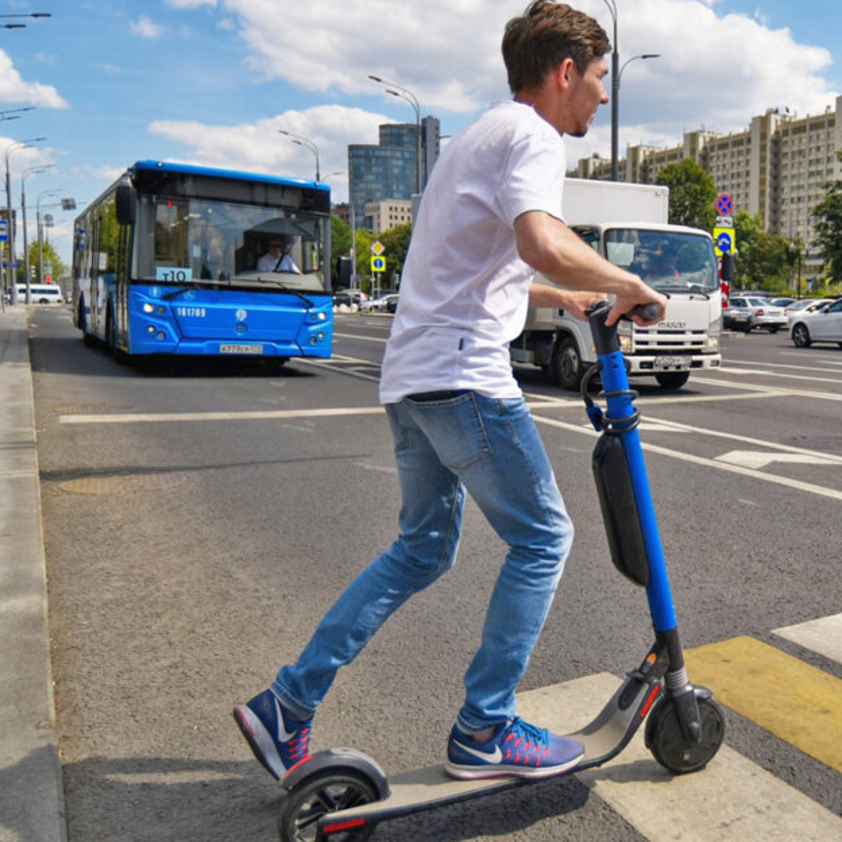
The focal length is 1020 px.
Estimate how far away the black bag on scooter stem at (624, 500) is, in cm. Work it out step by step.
Edge pixels: (605, 433), (637, 585)
Physical size ~ 37.7 cm
Size in the image = sqrt((637 - 605)**2 + (585 - 433)**2) = 155 px
Depth = focal length * physical size / size in the image = 1020 * 37.7 / 155 = 248.1 cm
